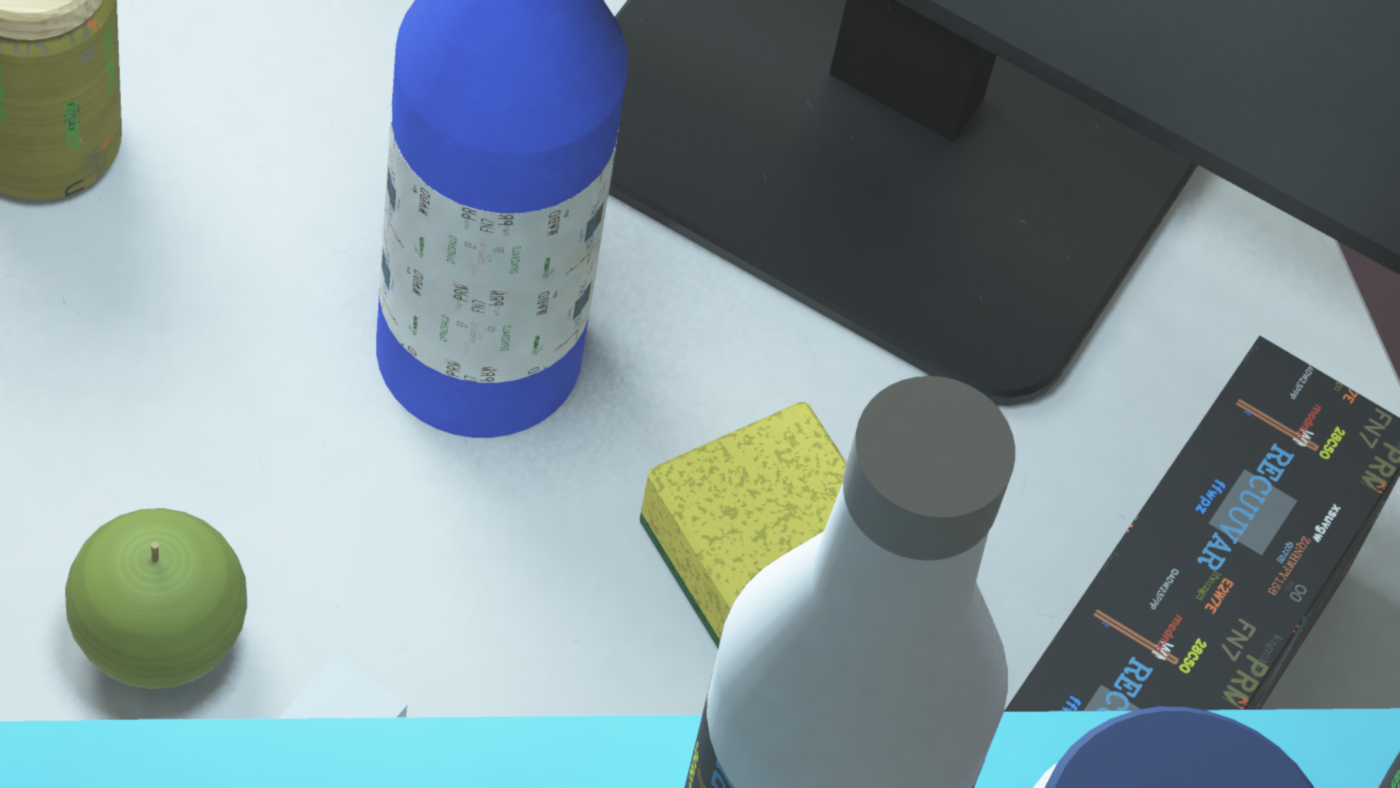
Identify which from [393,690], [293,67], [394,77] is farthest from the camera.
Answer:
[293,67]

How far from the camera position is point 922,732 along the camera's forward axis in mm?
773

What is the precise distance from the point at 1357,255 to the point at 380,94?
3.208 feet

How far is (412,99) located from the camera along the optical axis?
125.2 centimetres

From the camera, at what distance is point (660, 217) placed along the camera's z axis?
1.456 metres

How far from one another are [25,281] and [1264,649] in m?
0.471

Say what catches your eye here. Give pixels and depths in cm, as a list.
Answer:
- bottle (874,616): 74.6 cm

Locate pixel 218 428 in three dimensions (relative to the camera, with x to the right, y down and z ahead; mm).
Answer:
(-173, 12, 1397)

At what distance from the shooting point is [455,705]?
4.435ft

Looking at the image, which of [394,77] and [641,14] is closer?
[394,77]

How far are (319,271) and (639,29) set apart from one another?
16.2 cm

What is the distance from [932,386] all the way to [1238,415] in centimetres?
61.3

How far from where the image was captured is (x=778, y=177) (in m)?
1.465

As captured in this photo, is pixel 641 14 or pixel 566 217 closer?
pixel 566 217

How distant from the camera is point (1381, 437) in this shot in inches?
52.10

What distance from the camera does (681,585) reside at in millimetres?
1381

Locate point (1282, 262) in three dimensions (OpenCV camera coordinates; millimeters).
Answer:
(222, -50, 1482)

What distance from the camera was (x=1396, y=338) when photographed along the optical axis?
2.283 metres
